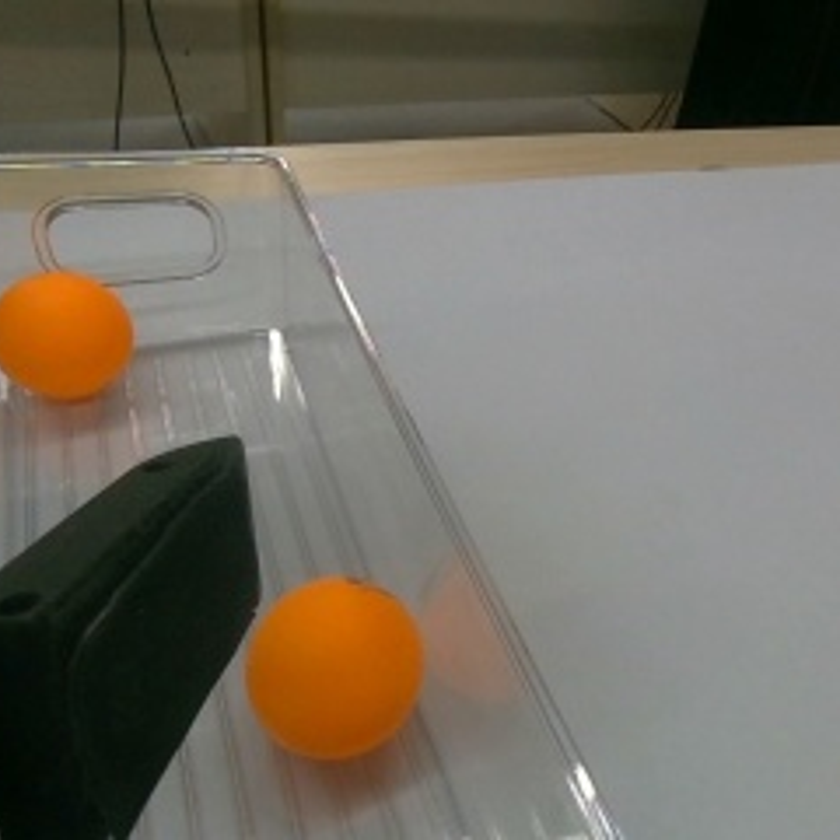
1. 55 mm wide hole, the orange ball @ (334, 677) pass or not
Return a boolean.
true
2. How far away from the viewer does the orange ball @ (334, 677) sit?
158 mm
